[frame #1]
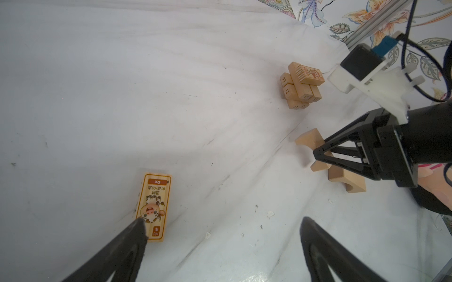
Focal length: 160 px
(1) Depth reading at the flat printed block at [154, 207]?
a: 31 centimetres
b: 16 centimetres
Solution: b
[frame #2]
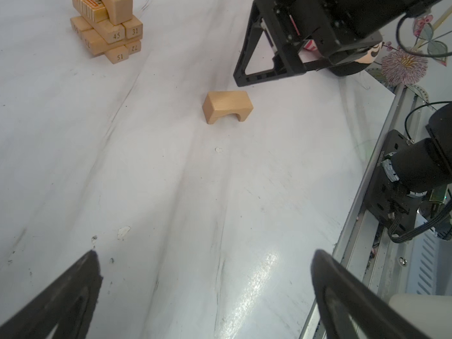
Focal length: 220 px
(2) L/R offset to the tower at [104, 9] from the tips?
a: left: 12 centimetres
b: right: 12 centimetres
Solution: a
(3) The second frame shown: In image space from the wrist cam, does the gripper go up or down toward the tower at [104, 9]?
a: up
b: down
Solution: a
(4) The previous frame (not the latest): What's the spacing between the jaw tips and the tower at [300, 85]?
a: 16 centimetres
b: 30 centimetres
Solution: b
